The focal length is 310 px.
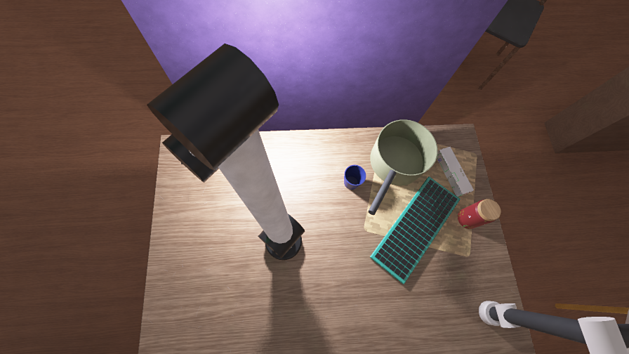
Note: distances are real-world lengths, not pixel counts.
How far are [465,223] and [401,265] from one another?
0.26m

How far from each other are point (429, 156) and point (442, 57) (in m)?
0.45

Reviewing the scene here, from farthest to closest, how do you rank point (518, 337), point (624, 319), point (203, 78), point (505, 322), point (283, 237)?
point (624, 319) > point (518, 337) > point (505, 322) > point (283, 237) > point (203, 78)

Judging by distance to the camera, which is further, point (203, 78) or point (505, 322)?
point (505, 322)

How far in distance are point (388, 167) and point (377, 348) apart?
0.54 meters

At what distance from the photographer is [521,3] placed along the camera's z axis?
1.99 metres

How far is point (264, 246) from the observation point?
99.7cm

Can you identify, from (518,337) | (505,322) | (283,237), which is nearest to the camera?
(283,237)

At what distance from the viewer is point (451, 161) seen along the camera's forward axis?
108.9 centimetres

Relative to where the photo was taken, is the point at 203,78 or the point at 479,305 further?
the point at 479,305

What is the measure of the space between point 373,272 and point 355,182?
0.992 ft

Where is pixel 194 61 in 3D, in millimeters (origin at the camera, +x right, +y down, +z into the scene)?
(-445, -430, 1158)

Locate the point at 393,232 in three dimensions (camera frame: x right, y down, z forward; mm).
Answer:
(258, 182, 1017)

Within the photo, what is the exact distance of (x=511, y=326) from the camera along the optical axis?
849mm

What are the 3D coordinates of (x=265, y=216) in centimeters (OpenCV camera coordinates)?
(-9.1, 7.4, 58.3)

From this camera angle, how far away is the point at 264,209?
21.49 inches

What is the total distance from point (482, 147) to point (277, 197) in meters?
2.03

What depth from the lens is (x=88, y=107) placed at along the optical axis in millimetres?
2088

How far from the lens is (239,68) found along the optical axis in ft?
0.96

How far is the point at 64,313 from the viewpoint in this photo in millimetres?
1672

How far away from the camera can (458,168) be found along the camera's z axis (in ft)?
3.55

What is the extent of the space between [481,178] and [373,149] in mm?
414
